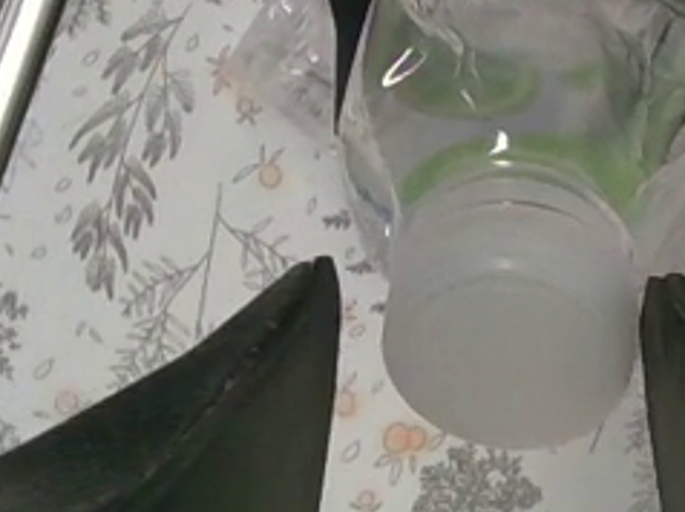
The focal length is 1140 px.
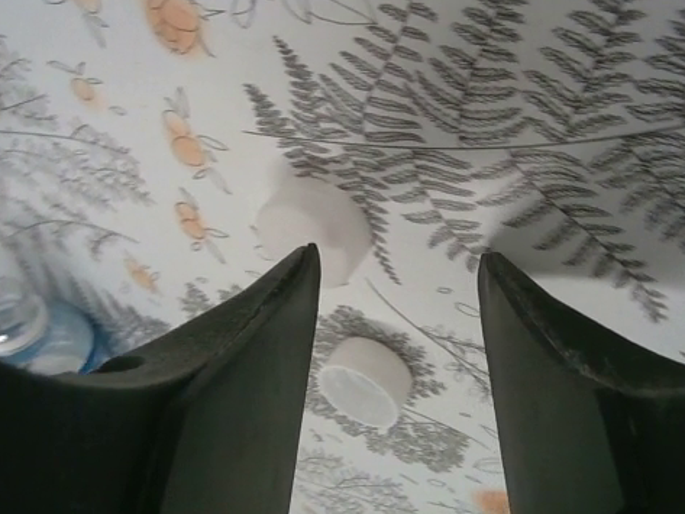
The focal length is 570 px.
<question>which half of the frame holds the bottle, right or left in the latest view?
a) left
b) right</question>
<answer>a</answer>
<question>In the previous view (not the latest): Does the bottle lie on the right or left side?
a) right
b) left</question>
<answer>a</answer>
